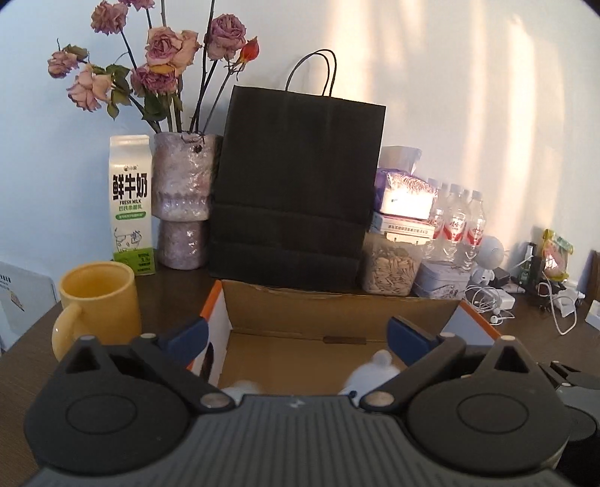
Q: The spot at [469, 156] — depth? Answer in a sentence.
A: That's 53.9 centimeters.
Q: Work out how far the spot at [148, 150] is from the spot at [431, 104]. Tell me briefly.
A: 56.6 centimeters or so.
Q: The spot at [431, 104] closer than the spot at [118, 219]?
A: no
